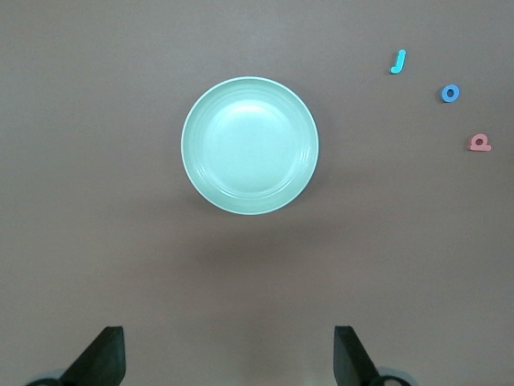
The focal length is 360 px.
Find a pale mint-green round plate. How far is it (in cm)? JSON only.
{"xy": [251, 141], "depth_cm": 52.7}
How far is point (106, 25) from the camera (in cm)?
49.0
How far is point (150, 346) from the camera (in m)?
0.615
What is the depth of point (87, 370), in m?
0.116
